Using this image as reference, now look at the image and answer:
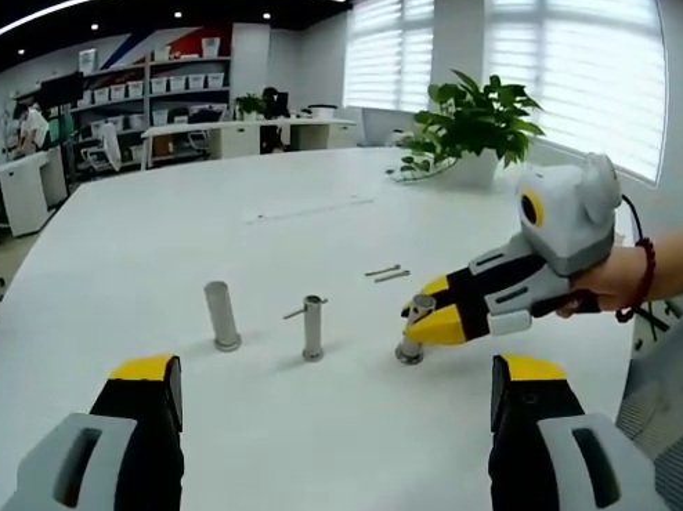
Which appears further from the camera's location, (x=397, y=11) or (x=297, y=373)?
(x=397, y=11)

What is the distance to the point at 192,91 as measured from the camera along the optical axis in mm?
4028

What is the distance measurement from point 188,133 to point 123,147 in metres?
1.383

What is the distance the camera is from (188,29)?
3.602 m

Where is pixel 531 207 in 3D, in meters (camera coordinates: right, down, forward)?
(0.134, -0.030, 0.172)

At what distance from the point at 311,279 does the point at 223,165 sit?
0.709 metres

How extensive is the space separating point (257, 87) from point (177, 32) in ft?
6.637

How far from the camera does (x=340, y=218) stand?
0.525m

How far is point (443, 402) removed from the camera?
8.19 inches

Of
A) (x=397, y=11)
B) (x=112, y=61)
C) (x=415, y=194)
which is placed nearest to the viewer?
(x=415, y=194)

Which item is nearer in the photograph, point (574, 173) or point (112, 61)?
point (574, 173)

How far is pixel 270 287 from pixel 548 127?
8.491 ft

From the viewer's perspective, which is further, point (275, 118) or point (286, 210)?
point (275, 118)

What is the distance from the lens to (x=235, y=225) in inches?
18.62

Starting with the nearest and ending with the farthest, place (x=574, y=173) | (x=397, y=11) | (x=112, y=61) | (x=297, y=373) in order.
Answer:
(x=574, y=173) → (x=297, y=373) → (x=397, y=11) → (x=112, y=61)

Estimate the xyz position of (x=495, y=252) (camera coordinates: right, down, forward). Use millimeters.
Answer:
(135, -1, 232)

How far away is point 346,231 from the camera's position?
0.480m

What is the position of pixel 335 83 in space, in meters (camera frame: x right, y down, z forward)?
(-0.083, -2.882, 4.316)

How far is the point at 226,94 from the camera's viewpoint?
14.411 ft

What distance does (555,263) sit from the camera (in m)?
0.165

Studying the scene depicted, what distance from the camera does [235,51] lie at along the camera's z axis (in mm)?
4179

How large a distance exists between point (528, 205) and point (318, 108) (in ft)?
13.235

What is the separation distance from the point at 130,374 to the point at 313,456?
0.459ft
